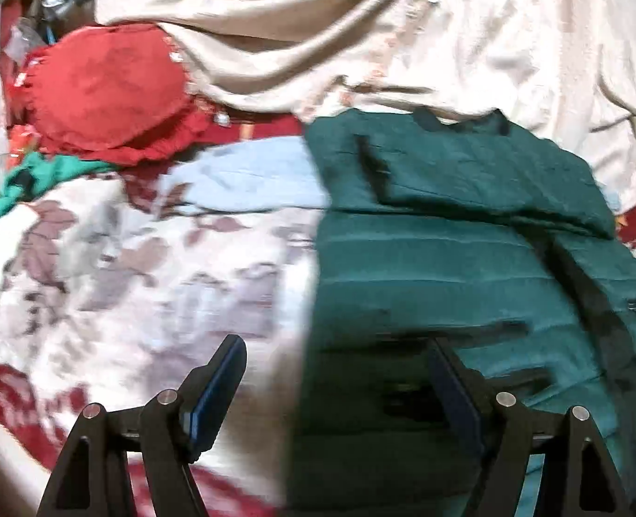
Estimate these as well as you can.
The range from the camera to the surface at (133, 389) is 16.4 centimeters.
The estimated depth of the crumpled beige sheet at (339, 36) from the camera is 38.2 centimeters.
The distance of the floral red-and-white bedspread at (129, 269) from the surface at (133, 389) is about 15.1 centimeters.
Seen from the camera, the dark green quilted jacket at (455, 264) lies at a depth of 20.6 centimeters.
